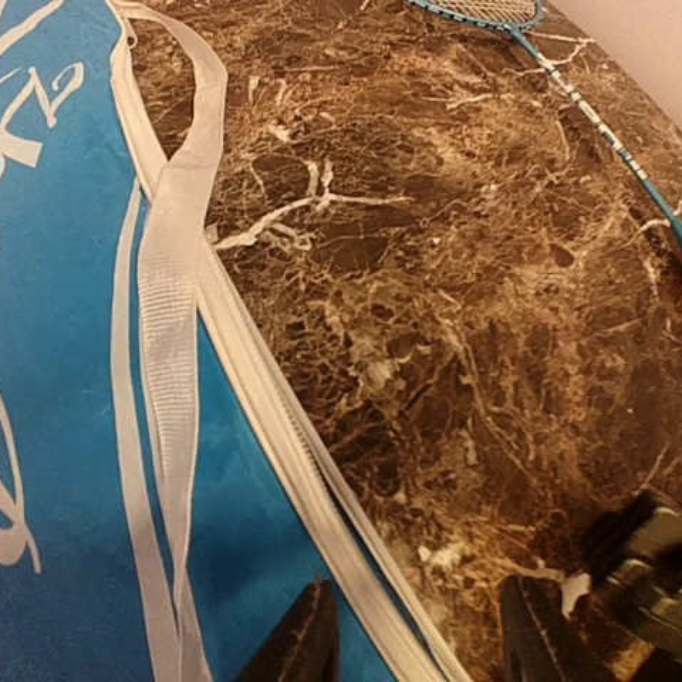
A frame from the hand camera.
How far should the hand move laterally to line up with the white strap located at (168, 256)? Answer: 4.1 in to the left
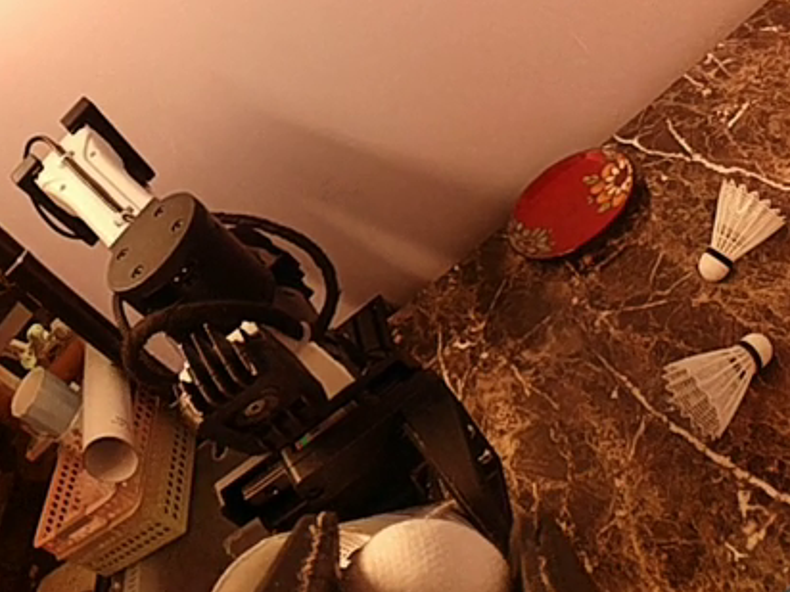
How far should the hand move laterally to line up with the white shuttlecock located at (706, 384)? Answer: 7.3 in to the right
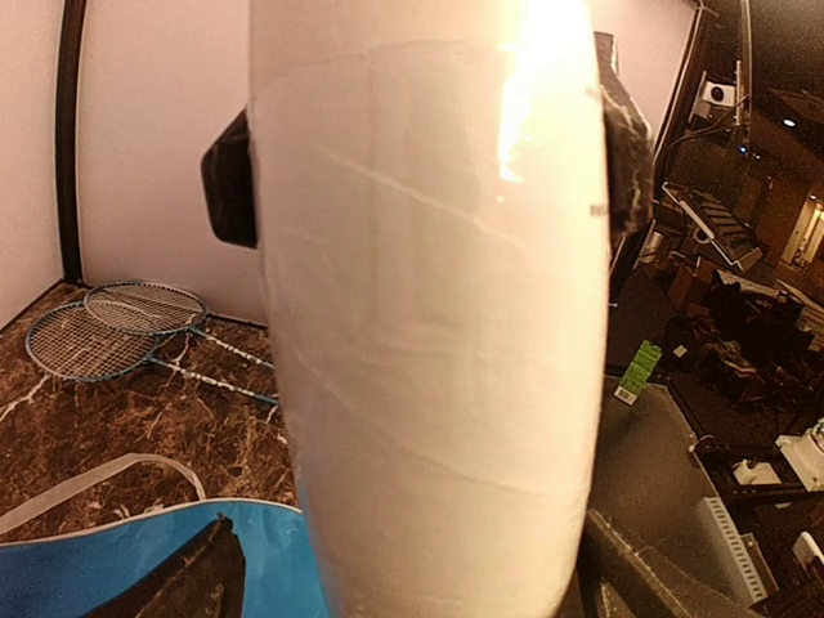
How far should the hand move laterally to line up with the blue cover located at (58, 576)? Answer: 12.4 in to the left
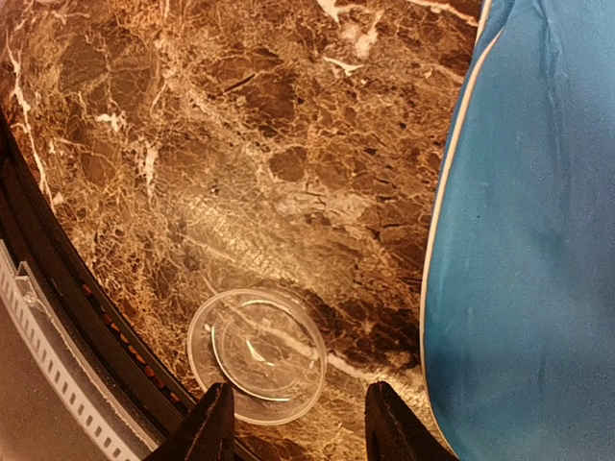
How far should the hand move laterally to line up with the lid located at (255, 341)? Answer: 0.8 in to the left
